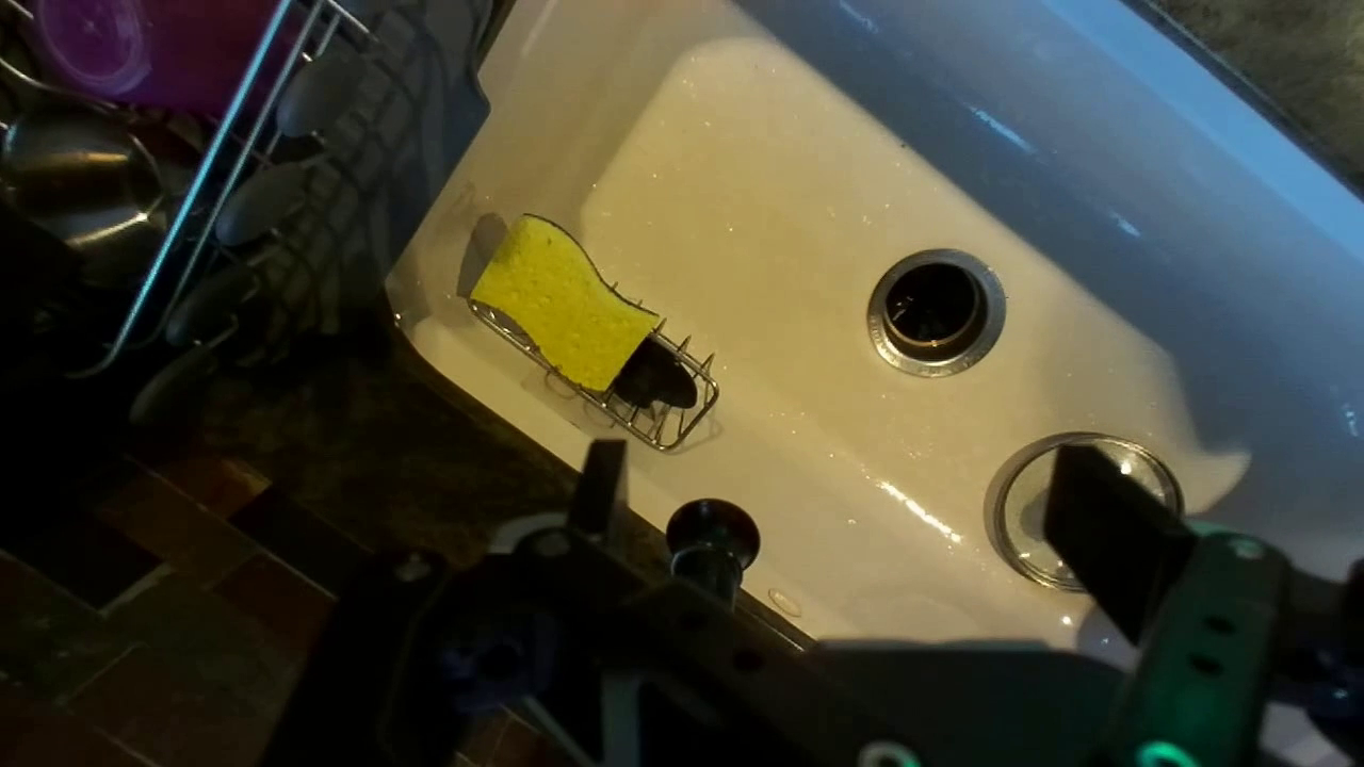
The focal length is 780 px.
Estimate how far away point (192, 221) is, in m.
0.35
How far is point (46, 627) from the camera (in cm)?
38.6
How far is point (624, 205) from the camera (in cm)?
66.0
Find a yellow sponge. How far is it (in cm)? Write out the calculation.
Pixel: (541, 286)
Edges: (499, 247), (628, 357)
Span in the image = sqrt((628 - 499)**2 + (357 - 247)**2) = 170 px
Real span ~ 11.4 cm
Distance = focal length * real span / span in the image = 780 * 11.4 / 170 = 52.3 cm
